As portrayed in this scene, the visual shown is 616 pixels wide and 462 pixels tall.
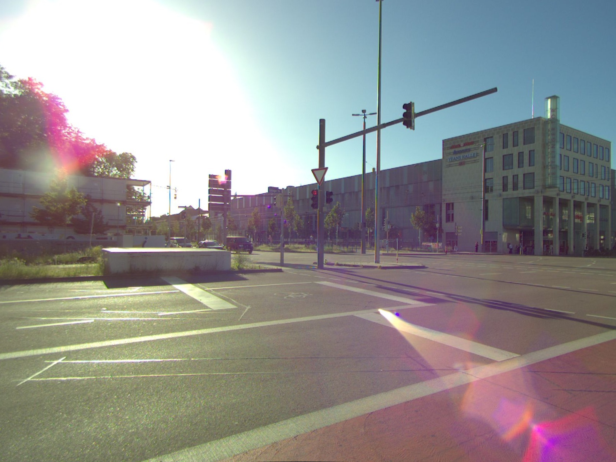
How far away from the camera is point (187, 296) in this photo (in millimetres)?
8270

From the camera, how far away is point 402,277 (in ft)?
41.1

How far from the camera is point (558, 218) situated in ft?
234

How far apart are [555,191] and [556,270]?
182ft

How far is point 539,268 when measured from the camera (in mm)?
18401

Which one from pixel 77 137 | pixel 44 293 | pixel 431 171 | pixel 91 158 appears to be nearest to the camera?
pixel 44 293

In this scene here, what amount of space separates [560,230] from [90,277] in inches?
3350

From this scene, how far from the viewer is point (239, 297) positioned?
852 centimetres

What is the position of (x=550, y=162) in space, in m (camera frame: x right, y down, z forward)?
(37.93, -10.26, 60.06)

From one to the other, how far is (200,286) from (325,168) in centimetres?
818

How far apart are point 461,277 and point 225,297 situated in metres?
8.61

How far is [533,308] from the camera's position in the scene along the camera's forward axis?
769 cm

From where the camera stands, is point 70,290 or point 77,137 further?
point 77,137

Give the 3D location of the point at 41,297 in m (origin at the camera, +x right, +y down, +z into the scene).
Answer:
(-5.51, 1.31, 7.74)

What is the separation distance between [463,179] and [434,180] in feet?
21.1

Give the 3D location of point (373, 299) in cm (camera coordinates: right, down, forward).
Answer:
(143, 143, 828)

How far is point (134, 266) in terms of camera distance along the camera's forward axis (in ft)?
38.9

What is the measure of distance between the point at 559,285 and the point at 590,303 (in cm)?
309

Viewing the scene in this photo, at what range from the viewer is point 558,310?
762 cm

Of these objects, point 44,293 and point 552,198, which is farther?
point 552,198

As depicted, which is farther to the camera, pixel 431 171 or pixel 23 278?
pixel 431 171

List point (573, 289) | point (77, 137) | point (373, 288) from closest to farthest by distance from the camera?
point (373, 288) < point (573, 289) < point (77, 137)

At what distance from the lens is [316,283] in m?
10.5
